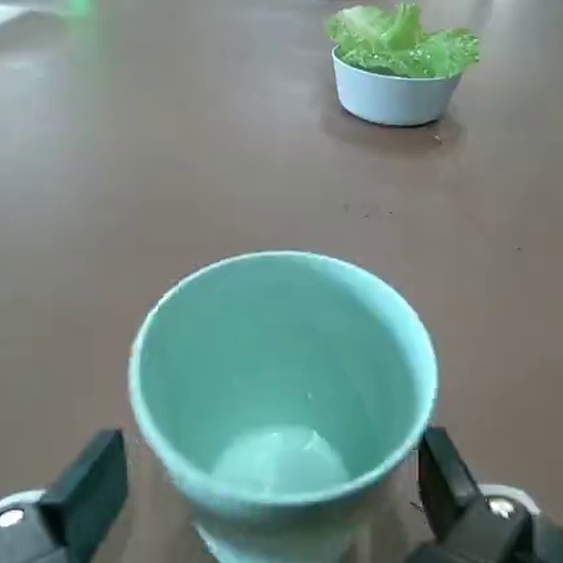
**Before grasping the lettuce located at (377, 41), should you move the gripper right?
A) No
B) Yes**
B)

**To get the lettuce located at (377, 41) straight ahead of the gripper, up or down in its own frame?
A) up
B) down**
A)

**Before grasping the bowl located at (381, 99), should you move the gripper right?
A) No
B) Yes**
B)

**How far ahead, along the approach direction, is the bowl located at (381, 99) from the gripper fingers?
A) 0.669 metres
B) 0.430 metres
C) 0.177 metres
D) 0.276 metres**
D)

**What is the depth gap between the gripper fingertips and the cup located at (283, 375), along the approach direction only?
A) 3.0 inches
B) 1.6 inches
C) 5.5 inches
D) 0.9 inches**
D)

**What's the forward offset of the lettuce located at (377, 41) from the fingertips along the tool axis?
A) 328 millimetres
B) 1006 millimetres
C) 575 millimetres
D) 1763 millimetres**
A)

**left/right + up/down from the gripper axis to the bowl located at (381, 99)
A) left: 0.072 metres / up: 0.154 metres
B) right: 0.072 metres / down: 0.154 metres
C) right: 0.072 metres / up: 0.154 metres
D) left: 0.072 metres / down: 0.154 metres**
C)

